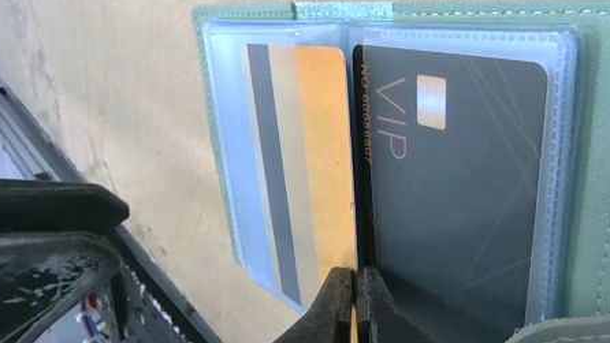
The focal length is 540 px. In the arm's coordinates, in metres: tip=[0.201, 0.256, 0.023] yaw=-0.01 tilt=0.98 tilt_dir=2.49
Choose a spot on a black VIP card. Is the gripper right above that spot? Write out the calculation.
Black VIP card: at (449, 123)
Where the gripper would land: (392, 263)
Gap right in the image ≈ 0.031 m
Gap up in the image ≈ 0.047 m
Image right, in the arm's axes = (cos(yaw), sin(yaw)) = (cos(-0.01), sin(-0.01)) = (1.000, -0.010)
Image up, in the arm's axes = (-sin(yaw), cos(yaw)) = (0.010, 1.000)
Move = gap right · image right + gap up · image up = 0.031 · (1.000, -0.010) + 0.047 · (0.010, 1.000) = (0.031, 0.047) m
New position = tip + move = (0.201, 0.256) + (0.031, 0.047) = (0.232, 0.303) m
Distance to move = √(0.031² + 0.047²) = 0.056 m
Lined up (within 0.02 m)? 0.056 ≥ 0.02, so no
